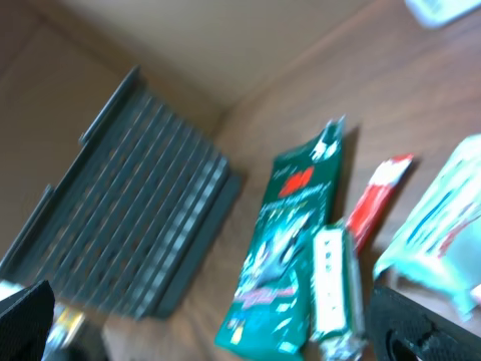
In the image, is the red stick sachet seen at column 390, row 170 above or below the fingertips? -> above
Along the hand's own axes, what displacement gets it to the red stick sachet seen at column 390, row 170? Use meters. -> 0.170m to the right / 0.049m down / 0.213m forward
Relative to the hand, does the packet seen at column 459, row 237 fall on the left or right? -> right
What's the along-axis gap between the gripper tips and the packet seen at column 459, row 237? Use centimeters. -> ~9.0cm
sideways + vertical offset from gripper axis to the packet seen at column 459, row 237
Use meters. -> 0.149m to the right / 0.040m down
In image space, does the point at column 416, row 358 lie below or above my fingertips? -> below
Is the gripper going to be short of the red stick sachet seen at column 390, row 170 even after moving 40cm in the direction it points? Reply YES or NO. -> NO
